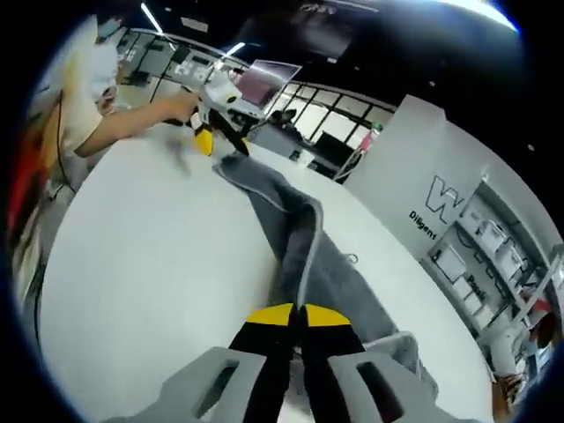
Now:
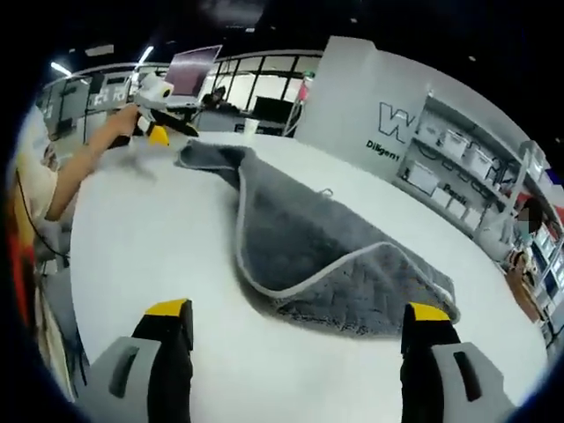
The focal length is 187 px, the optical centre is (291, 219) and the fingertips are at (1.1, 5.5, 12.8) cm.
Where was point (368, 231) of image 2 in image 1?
[377, 313]
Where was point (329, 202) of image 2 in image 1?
[350, 270]
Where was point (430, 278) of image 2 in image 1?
[419, 374]
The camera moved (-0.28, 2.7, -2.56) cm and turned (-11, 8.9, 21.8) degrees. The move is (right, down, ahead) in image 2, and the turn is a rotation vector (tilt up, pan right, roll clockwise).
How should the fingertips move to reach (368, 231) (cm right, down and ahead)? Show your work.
In image 1: (377, 313)
Lens distortion: too large to triangulate
Depth by eye ≈ 32.6 cm
Right of the camera ≈ 14.3 cm
Down from the camera ≈ 2.2 cm
From the fingertips = (right, down, depth) − fingertips = (14.3, 2.2, 32.6) − (1.1, 5.5, 12.8) = (13.2, -3.3, 19.8) cm
Between the fingers? no
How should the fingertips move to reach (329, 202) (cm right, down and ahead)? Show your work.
In image 1: (350, 270)
Lens distortion: too large to triangulate
Depth by eye ≈ 37.3 cm
Right of the camera = (x − centre x) × depth ÷ focal length = (329 − 291) × 37.3 ÷ 187 = 7.6 cm
Down from the camera = (y − centre y) × depth ÷ focal length = (202 − 219) × 37.3 ÷ 187 = -3.4 cm
From the fingertips = (right, down, depth) − fingertips = (7.6, -3.4, 37.3) − (1.1, 5.5, 12.8) = (6.5, -8.9, 24.5) cm
Between the fingers? no
